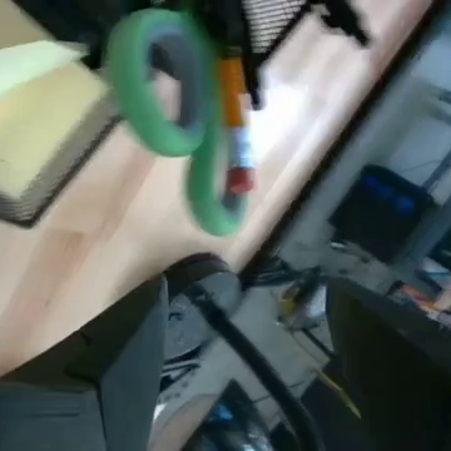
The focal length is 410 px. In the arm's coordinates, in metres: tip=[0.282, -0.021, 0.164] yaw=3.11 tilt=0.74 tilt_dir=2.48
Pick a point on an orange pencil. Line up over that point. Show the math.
Orange pencil: pixel (233, 107)
Where the gripper would land: (192, 226)
Offset right in the image: about 0.027 m
Offset up in the image: about 0.026 m
Image right, in the arm's axes = (cos(yaw), sin(yaw)) = (cos(3.11), sin(3.11)) = (-1.000, 0.032)
Image up, in the arm's axes = (-sin(yaw), cos(yaw)) = (-0.032, -1.000)
Move = offset right * image right + offset up * image up = 0.027 * (-1.000, 0.032) + 0.026 * (-0.032, -1.000) = (-0.028, -0.025) m
Goal = tip + move = (0.282, -0.021) + (-0.028, -0.025) = (0.254, -0.046) m
Length of the move = sqrt((-0.028)^2 + (-0.025)^2) = 0.038 m
Lined up to begin with (within 0.02 m)? 0.038 >= 0.02, so no
